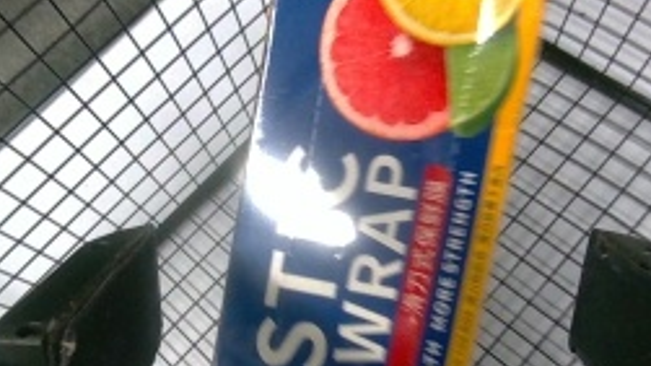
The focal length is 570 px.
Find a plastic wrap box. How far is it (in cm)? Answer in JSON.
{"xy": [372, 247], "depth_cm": 10.9}
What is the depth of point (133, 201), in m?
0.27
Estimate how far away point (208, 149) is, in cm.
27.0
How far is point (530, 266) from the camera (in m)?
0.23
